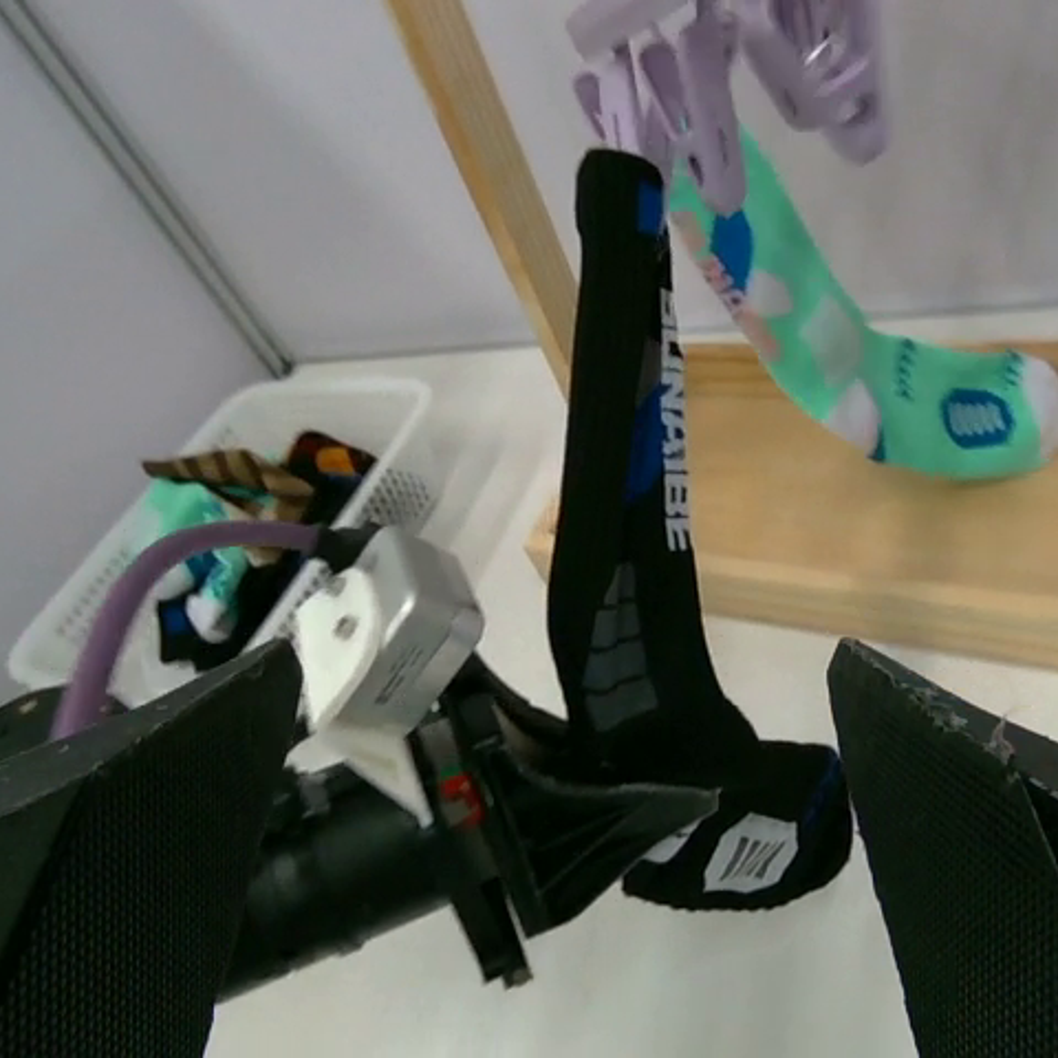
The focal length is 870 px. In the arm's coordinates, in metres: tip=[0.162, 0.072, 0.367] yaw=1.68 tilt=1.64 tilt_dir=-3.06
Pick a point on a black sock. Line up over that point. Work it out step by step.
Black sock: at (653, 717)
Spot straight below the gripper: below the picture
Error right in the picture ≈ -0.020 m
Error up in the picture ≈ 0.077 m
Picture right, in the arm's axes = (cos(yaw), sin(yaw)) = (cos(1.68), sin(1.68)) = (-0.109, 0.994)
Picture up, in the arm's axes = (-sin(yaw), cos(yaw)) = (-0.994, -0.109)
Move = error right × picture right + error up × picture up = -0.020 × (-0.109, 0.994) + 0.077 × (-0.994, -0.109) = (-0.074, -0.028) m
Target = tip + move = (0.162, 0.072) + (-0.074, -0.028) = (0.088, 0.044) m
Length of the move = √((-0.074)² + (-0.028)²) = 0.079 m
Lined up before the move (within 0.02 m)? 0.079 ≥ 0.02, so no
